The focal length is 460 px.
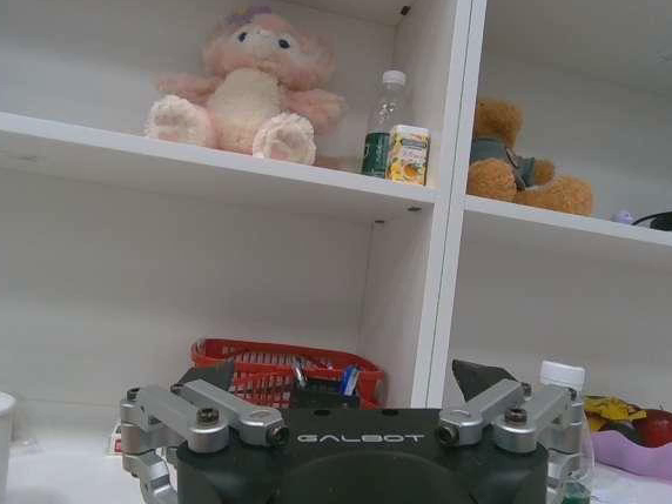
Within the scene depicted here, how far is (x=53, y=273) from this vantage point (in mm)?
655

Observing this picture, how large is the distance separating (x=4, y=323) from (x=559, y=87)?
1.000 m

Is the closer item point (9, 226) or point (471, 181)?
point (471, 181)

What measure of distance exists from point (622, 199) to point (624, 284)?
0.163m

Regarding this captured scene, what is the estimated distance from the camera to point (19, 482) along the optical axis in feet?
1.343

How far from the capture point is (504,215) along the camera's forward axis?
55.7 centimetres

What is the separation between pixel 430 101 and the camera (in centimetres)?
59.6

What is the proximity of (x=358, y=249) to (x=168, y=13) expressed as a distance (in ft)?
1.550

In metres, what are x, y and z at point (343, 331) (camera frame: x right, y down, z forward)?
(0.012, 0.130, 0.747)

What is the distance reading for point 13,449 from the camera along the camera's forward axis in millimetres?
458

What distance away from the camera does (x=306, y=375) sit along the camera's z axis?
1.760 feet

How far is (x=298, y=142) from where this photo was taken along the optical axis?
0.519 meters

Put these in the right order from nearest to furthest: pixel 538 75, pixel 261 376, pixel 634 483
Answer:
1. pixel 261 376
2. pixel 634 483
3. pixel 538 75

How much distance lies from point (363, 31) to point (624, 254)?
0.554m

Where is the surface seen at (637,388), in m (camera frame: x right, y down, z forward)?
(0.571, 0.259, 0.877)

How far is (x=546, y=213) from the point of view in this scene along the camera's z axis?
0.568 meters

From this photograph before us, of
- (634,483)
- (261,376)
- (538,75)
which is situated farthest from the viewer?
(538,75)

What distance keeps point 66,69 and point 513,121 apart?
26.54 inches

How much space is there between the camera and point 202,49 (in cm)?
66.9

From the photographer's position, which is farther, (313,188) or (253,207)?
(253,207)

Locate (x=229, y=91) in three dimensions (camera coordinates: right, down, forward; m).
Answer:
(-0.140, -0.212, 0.606)

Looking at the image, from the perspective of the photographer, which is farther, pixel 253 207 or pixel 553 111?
pixel 553 111

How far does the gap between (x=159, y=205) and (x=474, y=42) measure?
0.487 meters
